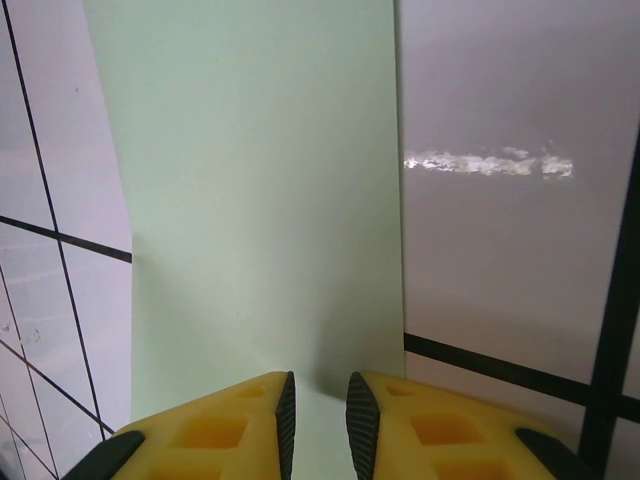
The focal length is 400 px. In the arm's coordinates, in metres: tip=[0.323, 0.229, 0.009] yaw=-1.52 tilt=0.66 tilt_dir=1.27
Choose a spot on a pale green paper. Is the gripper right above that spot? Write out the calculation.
Pale green paper: pixel (252, 107)
Where the gripper would land: (335, 384)
Error right in the image ≈ -0.021 m
Error up in the image ≈ 0.064 m
Image right, in the arm's axes = (cos(yaw), sin(yaw)) = (cos(-1.52), sin(-1.52)) = (0.051, -0.999)
Image up, in the arm's axes = (-sin(yaw), cos(yaw)) = (0.999, 0.051)
Move = error right × image right + error up × image up = -0.021 × (0.051, -0.999) + 0.064 × (0.999, 0.051) = (0.063, 0.024) m
New position = tip + move = (0.323, 0.229) + (0.063, 0.024) = (0.386, 0.253) m
Distance to move = √(0.063² + 0.024²) = 0.067 m
Lined up (within 0.02 m)? 0.067 ≥ 0.02, so no
